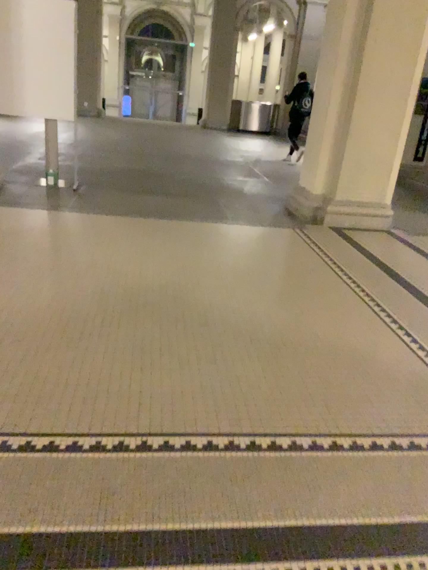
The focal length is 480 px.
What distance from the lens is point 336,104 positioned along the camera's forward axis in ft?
16.0

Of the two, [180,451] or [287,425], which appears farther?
[287,425]

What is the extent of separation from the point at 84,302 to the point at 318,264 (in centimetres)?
195

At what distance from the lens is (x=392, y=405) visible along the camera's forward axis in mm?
2104

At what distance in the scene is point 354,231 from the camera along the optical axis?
497 centimetres

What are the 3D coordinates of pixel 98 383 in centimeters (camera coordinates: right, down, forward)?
(-49, 44, 204)

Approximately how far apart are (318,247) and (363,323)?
155 centimetres

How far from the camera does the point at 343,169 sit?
195 inches

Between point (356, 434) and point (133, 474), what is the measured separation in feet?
2.90

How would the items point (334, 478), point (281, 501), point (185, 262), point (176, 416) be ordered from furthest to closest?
point (185, 262), point (176, 416), point (334, 478), point (281, 501)

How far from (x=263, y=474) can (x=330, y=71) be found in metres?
4.37

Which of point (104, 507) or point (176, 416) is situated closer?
point (104, 507)

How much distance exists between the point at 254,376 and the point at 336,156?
3.45m

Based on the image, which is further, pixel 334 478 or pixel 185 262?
pixel 185 262

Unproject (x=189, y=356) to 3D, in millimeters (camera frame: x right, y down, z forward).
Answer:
(-115, 377, 2324)

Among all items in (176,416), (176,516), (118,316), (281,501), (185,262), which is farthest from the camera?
(185,262)

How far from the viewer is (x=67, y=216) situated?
4.34 meters

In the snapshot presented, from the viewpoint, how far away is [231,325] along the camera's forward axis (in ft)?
8.80

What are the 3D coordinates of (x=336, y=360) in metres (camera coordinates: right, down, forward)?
(0.63, 0.42, 2.42)

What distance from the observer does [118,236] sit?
154 inches

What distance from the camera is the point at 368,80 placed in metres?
4.67

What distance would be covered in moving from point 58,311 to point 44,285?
37cm

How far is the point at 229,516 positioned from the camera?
4.78 feet
